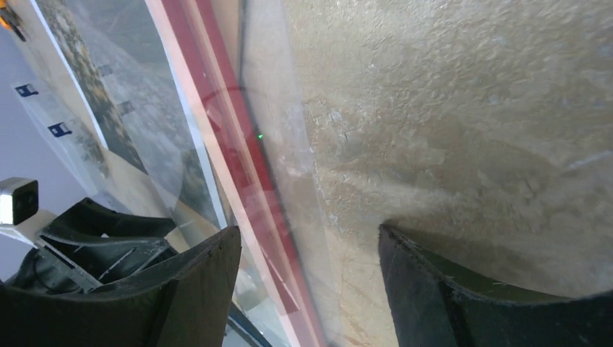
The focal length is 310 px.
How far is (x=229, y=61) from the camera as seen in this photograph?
162 mm

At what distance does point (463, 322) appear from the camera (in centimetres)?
6.5

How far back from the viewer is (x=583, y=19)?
0.070m

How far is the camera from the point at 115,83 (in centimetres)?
29.2

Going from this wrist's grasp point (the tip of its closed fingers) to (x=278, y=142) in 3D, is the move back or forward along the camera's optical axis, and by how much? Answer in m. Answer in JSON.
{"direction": "forward", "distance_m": 0.024}

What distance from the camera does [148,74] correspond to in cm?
23.3

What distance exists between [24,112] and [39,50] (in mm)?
232

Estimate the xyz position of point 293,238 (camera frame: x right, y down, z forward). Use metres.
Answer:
(-0.013, 0.042, 0.215)

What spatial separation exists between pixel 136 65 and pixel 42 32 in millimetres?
283

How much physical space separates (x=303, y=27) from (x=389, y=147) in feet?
0.191

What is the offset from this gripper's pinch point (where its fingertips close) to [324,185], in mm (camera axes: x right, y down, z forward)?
(8, -22, 15)

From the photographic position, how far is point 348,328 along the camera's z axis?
230 mm

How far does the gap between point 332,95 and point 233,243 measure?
7.5 centimetres

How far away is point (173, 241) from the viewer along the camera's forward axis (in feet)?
1.547

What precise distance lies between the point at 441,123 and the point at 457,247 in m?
0.053

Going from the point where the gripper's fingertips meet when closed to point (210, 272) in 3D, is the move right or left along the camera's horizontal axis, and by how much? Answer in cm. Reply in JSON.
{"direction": "left", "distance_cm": 3.1}

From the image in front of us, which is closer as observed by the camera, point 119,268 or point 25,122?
point 119,268

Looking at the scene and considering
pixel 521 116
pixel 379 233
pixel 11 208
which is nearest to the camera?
pixel 521 116

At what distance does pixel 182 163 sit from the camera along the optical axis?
0.278m

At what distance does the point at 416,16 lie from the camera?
3.67 inches

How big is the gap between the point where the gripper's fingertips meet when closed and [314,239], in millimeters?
52

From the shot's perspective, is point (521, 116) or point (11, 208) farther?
point (11, 208)

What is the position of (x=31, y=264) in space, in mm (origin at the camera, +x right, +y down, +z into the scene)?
(-317, 98, 351)

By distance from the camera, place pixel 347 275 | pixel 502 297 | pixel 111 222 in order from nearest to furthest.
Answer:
pixel 502 297 < pixel 347 275 < pixel 111 222

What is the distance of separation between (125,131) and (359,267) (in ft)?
1.014

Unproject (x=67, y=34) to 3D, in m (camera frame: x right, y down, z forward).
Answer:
(-0.250, -0.147, 0.316)

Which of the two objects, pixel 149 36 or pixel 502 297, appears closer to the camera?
pixel 502 297
